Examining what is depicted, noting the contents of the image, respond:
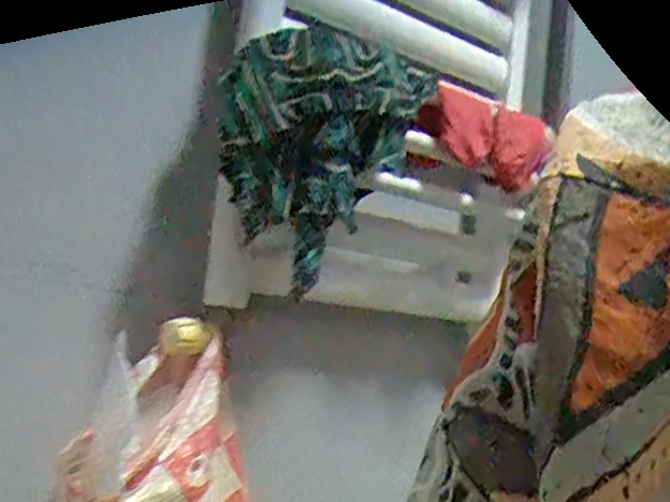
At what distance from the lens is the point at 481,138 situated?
78.3 cm

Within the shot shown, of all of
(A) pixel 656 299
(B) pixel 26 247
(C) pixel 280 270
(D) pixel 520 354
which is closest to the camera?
(A) pixel 656 299

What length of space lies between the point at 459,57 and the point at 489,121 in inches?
6.67

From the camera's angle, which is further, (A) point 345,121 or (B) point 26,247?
(A) point 345,121

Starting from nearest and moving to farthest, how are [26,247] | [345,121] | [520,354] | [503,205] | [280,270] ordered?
[520,354] < [26,247] < [345,121] < [280,270] < [503,205]

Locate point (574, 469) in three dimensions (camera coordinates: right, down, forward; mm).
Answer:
(69, 63, 193)

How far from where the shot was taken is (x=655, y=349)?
19.2 centimetres

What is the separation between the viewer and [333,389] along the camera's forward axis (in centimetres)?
86.4

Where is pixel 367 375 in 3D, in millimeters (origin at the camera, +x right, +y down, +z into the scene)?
(44, 167, 891)

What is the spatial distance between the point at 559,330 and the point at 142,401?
502 millimetres

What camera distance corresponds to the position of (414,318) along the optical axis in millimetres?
911

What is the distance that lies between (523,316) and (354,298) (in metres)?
0.600

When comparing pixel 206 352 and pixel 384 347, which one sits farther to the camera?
pixel 384 347

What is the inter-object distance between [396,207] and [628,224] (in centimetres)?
61.7

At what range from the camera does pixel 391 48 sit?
72.9 cm

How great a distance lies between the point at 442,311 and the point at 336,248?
23.1 centimetres

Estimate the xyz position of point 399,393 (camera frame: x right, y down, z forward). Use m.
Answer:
(0.091, 0.198, 0.931)

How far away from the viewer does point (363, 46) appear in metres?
0.692

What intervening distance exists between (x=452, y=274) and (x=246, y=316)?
32.5 centimetres

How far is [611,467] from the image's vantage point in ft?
0.613

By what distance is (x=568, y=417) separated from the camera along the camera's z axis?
0.198m

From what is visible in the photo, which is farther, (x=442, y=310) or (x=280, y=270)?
(x=442, y=310)

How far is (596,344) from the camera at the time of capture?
0.200 meters
